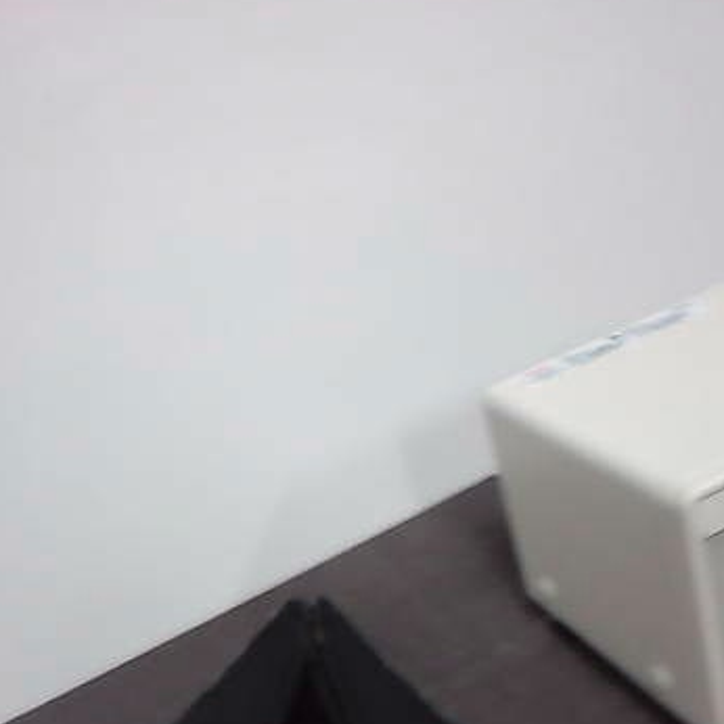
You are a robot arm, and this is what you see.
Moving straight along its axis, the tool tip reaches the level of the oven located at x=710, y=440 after 0.370 m.
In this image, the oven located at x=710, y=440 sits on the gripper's right.
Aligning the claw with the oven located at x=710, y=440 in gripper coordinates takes 0.213 m right and 0.107 m down.
